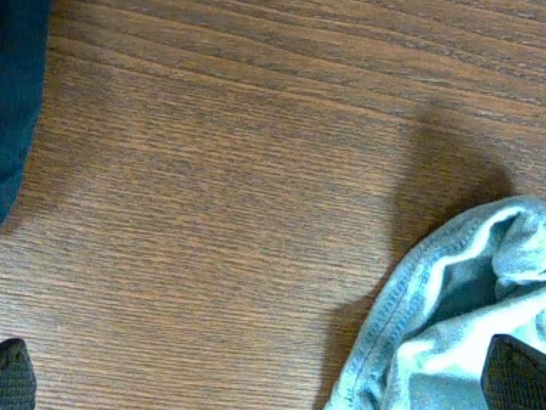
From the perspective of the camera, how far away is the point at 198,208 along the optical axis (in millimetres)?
158

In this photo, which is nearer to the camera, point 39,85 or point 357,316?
point 39,85

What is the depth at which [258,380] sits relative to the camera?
0.174 m

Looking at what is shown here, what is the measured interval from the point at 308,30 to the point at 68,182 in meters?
0.093

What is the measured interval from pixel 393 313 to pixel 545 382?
3.44 inches

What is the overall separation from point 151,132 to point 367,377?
0.114 meters

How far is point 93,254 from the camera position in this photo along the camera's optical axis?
159 mm

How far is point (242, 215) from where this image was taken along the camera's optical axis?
6.28 inches

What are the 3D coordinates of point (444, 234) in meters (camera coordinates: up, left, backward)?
(-0.010, -0.059, -0.161)

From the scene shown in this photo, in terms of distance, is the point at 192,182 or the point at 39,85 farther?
the point at 192,182

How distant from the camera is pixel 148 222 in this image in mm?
158

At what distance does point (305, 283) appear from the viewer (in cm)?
16.6

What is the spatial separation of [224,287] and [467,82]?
108mm

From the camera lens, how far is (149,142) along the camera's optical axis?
0.499 ft

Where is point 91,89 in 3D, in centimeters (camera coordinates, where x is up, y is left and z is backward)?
(3.7, 5.8, -14.7)

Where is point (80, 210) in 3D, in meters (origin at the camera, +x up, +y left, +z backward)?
(-0.002, 0.065, -0.155)

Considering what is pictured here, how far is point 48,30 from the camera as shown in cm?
14.2

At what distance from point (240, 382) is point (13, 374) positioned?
0.325ft

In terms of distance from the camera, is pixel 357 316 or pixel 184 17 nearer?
pixel 184 17

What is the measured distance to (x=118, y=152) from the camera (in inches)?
5.98

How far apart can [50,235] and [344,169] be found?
102mm
